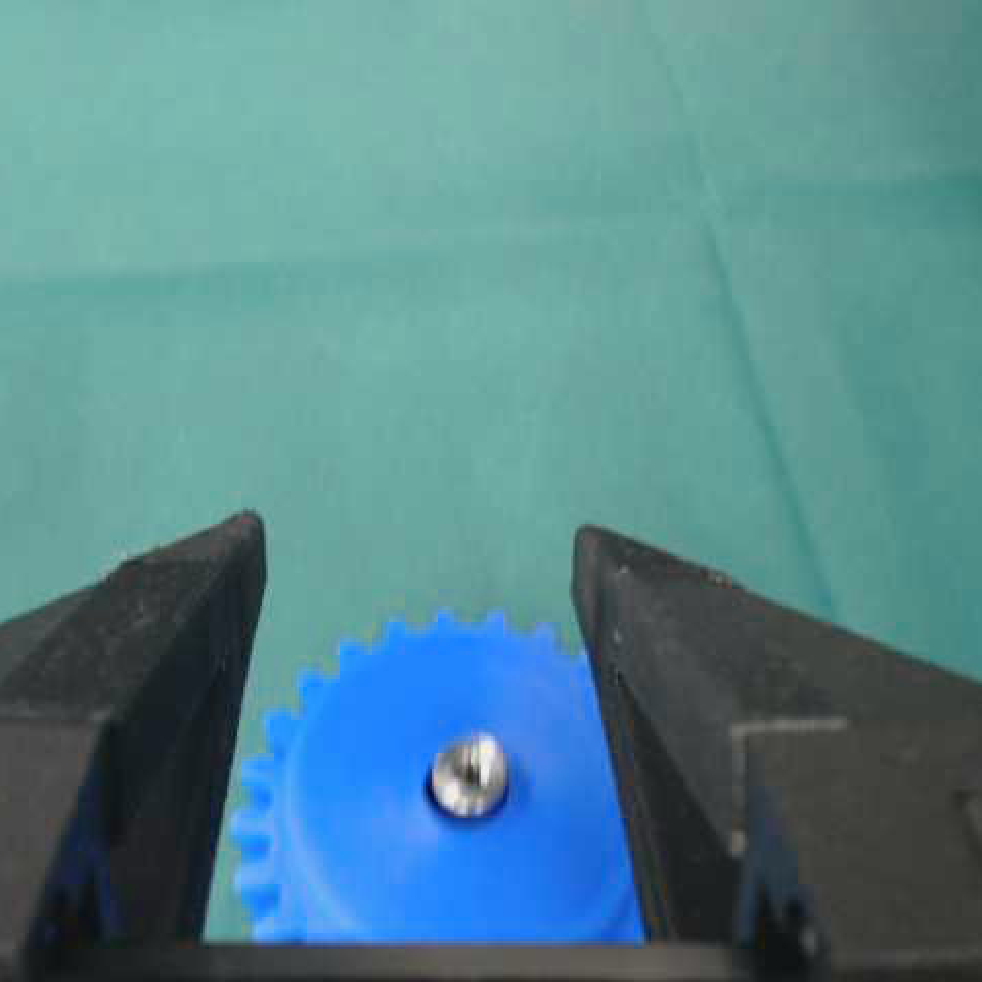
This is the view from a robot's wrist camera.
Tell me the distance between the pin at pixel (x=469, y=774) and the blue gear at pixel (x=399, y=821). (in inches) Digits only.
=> 0.5
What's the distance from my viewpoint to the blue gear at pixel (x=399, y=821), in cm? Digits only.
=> 20.9
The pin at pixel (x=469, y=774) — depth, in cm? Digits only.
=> 21.2
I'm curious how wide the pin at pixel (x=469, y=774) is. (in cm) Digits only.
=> 1.3
